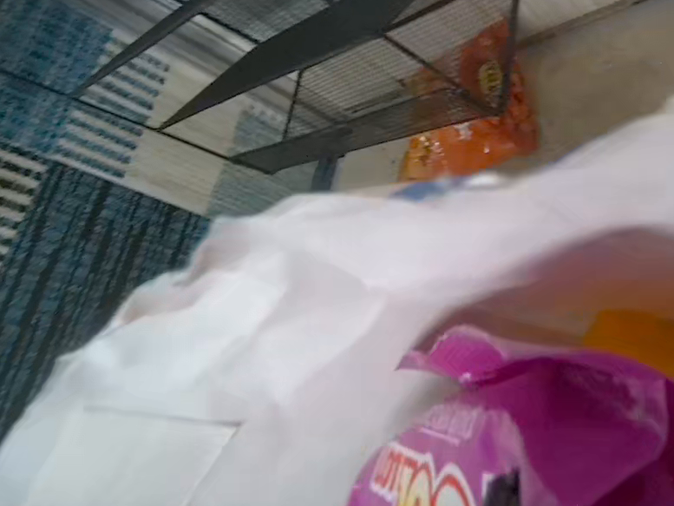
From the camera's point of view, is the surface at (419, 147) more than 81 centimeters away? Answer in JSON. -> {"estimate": false}
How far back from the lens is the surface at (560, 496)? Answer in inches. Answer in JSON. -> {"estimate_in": 3.0}
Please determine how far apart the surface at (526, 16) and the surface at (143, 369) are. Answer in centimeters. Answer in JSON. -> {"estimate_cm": 44.0}
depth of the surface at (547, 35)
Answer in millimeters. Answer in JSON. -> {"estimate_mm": 484}
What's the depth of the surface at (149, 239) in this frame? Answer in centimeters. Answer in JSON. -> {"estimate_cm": 69.5}
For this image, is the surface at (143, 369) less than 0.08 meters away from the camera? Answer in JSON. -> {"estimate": false}
